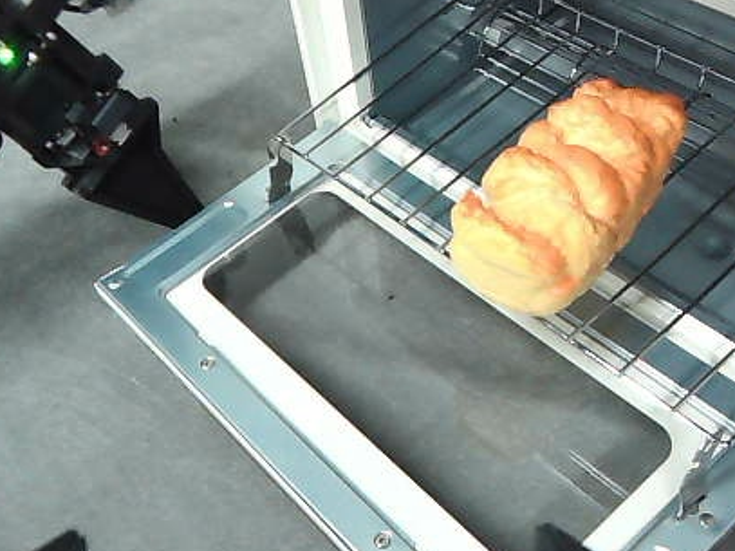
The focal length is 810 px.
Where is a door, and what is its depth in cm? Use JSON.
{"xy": [313, 452], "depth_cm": 37.2}
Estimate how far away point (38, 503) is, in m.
0.40
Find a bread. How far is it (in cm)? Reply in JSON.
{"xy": [566, 197], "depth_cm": 29.6}
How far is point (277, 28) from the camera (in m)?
0.59
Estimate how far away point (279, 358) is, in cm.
40.3
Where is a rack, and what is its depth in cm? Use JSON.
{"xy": [728, 273], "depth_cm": 38.5}
